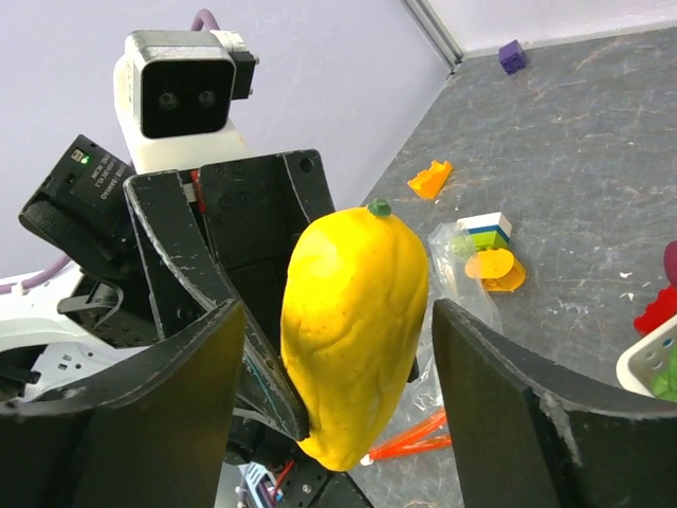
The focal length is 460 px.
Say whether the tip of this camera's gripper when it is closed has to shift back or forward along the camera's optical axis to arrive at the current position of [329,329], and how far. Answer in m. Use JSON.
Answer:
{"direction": "back", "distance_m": 0.020}

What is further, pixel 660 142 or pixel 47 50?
pixel 47 50

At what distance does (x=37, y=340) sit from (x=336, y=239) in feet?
1.224

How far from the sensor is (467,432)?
0.108m

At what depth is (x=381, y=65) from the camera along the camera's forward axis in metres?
0.903

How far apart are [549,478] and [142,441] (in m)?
0.063

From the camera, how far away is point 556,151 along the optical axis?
0.605m

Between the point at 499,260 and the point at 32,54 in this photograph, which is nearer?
the point at 499,260

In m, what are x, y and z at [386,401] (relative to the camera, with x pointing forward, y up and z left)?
(0.148, -0.048, -0.016)

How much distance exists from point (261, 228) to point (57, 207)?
0.412 feet

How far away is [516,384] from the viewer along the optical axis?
7.9 cm

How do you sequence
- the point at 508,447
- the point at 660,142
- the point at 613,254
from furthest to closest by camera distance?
the point at 660,142, the point at 613,254, the point at 508,447

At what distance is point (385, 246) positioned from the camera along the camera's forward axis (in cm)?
12.5

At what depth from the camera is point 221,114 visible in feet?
0.722

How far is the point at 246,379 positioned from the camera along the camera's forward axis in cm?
17.6

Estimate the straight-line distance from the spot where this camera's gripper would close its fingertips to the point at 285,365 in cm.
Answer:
3.2

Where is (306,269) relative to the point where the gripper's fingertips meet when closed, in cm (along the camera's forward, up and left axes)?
(-1.6, 1.3, 0.9)

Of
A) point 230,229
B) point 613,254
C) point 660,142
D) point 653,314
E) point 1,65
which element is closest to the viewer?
point 230,229

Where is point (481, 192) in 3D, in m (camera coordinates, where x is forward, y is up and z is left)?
(0.661, 0.090, -0.208)

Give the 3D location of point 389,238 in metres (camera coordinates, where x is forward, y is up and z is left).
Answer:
(0.126, 0.004, -0.014)

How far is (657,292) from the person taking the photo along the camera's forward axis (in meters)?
0.422

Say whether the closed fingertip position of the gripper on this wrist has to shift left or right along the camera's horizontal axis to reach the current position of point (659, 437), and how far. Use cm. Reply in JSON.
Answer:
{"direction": "right", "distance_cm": 3.3}

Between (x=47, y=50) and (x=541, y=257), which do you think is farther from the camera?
(x=47, y=50)

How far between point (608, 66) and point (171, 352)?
0.722m

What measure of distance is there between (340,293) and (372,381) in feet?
0.106

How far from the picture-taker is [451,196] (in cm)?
70.2

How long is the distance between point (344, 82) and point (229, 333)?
82.7 cm
